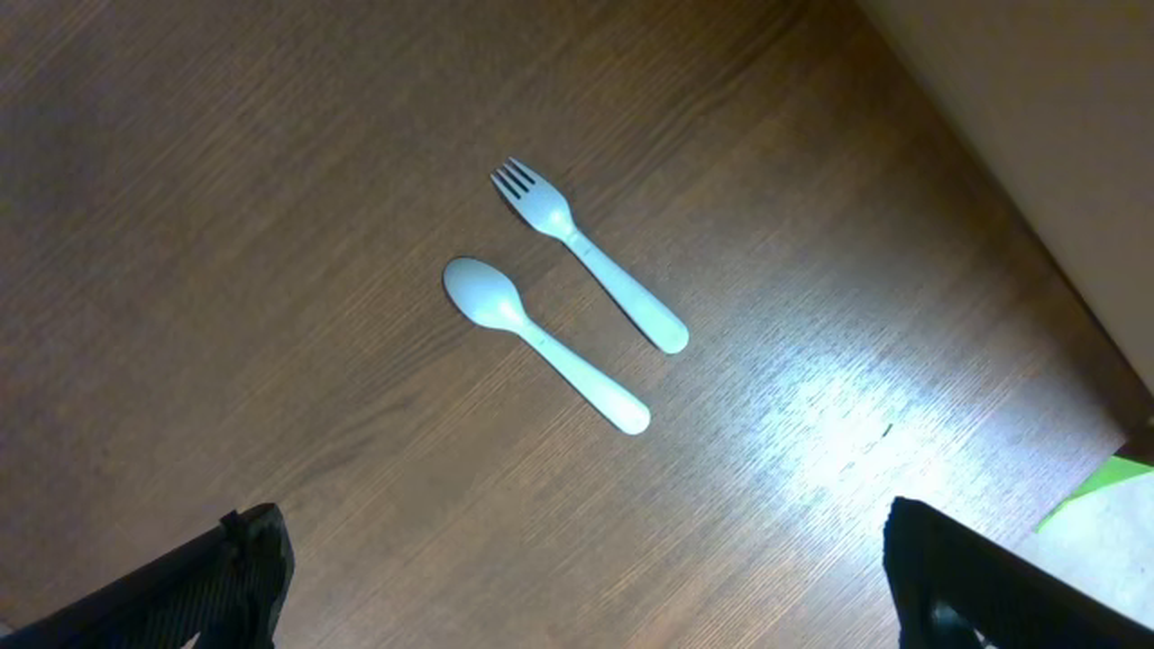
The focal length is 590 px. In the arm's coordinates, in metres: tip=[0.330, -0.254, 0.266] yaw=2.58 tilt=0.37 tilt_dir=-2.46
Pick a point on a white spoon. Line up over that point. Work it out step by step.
White spoon: at (482, 291)
Spot straight below the gripper: (520, 345)
Error right in the image ~ -0.023 m
Error up in the image ~ 0.034 m
Image right, in the arm's axes = (cos(yaw), sin(yaw)) = (cos(2.58), sin(2.58)) = (-0.846, 0.533)
Image up, in the arm's axes = (-sin(yaw), cos(yaw)) = (-0.533, -0.846)
Move = error right * image right + error up * image up = -0.023 * (-0.846, 0.533) + 0.034 * (-0.533, -0.846) = (0.001, -0.041) m
New position = tip + move = (0.330, -0.254) + (0.001, -0.041) = (0.331, -0.295) m
Length of the move = sqrt(0.001**2 + (-0.041)**2) = 0.041 m
Lined up before the move (within 0.02 m)? 0.041 >= 0.02, so no
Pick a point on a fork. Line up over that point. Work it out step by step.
Fork: at (527, 190)
Spot straight below the gripper: (520, 345)
Error right in the image ~ 0.004 m
Error up in the image ~ 0.095 m
Image right, in the arm's axes = (cos(yaw), sin(yaw)) = (cos(2.58), sin(2.58)) = (-0.846, 0.533)
Image up, in the arm's axes = (-sin(yaw), cos(yaw)) = (-0.533, -0.846)
Move = error right * image right + error up * image up = 0.004 * (-0.846, 0.533) + 0.095 * (-0.533, -0.846) = (-0.054, -0.078) m
New position = tip + move = (0.330, -0.254) + (-0.054, -0.078) = (0.276, -0.332) m
Length of the move = sqrt((-0.054)**2 + (-0.078)**2) = 0.095 m
Lined up before the move (within 0.02 m)? 0.095 >= 0.02, so no
